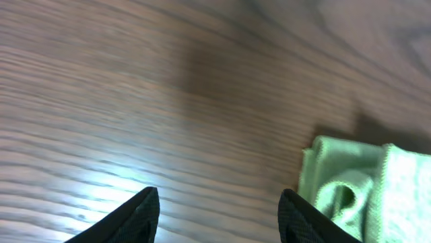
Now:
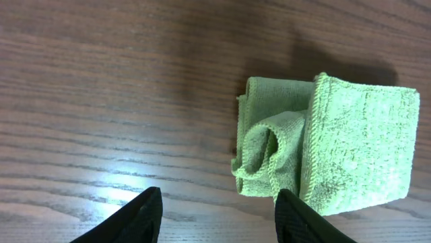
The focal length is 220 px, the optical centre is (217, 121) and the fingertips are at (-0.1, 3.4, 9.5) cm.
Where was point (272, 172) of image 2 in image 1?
[342, 224]
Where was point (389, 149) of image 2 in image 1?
out of view
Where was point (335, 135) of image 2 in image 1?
[396, 197]
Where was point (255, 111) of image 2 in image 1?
[325, 166]
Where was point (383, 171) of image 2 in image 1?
out of view
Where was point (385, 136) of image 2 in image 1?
out of view
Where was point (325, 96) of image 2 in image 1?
[391, 163]
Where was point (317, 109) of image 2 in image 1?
[385, 173]
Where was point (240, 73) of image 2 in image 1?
[308, 130]
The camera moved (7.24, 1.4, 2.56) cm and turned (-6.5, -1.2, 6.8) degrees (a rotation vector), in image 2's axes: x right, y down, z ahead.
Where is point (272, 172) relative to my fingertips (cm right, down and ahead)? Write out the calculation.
Same point in image 1: (342, 224)
Lens distortion: small
With the camera's turn undone = (342, 224) rotated by (6.5, 1.2, -6.8) degrees = (352, 181)
Parallax in x = 352 - 272 = 80 px
Pixels from centre = 352 - 217 = 135 px
Depth = (focal length × move right - pixels from centre × move ahead) / parallax = (220 × 7.24 - 135 × 2.56) / 80 = (1592.8 - 345.6) / 80 = 1247.2 / 80 = 15.6 cm
Right of the camera = (x - centre x) × depth / focal length = (272 - 217) × 15.6 / 220 = 3.9 cm
Down from the camera = (y - centre y) × depth / focal length = (172 - 121) × 15.6 / 220 = 3.6 cm
Offset = (right, down, depth) - fingertips = (3.9, 3.6, 15.6) - (-0.1, 3.4, 9.5) = (4.0, 0.2, 6.1) cm
Would closing now pinch that exact spot? no
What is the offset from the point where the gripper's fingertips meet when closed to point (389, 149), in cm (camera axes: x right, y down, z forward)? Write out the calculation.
Same point in image 1: out of view, so can't triangulate
Depth by eye ≈ 17.0 cm
Right of the camera ≈ 13.6 cm
Down from the camera ≈ 2.2 cm
Offset = (right, down, depth) - fingertips = (13.6, 2.2, 17.0) - (-0.1, 3.4, 9.5) = (13.7, -1.2, 7.5) cm
Would closing now pinch that exact spot? no
